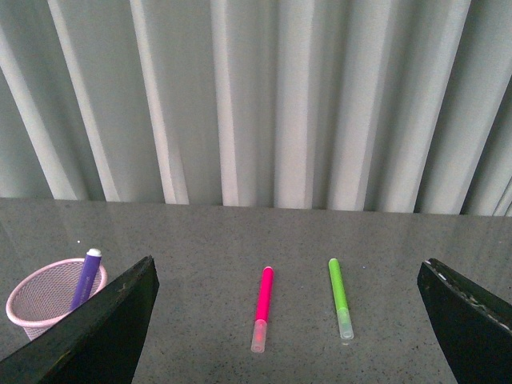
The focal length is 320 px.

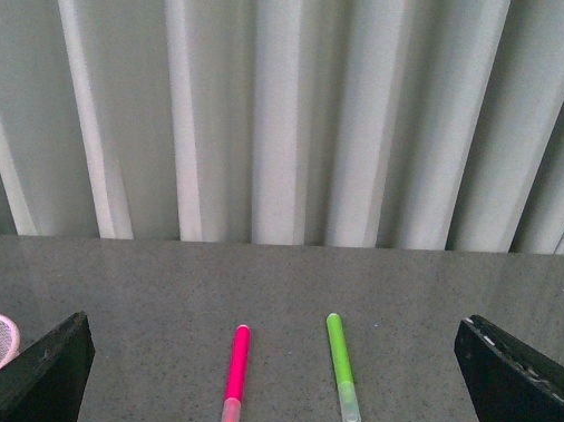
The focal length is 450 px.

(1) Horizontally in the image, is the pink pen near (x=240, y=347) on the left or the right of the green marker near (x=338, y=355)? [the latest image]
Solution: Left.
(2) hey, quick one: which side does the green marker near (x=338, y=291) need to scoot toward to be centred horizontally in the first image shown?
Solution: Left.
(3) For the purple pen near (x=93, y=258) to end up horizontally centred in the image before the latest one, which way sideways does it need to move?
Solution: Right.
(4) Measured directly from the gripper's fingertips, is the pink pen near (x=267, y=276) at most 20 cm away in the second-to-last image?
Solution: No.
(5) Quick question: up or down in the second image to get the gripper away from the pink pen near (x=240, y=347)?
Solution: Up.
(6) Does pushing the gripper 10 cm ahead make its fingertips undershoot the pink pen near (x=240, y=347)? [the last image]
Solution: Yes.
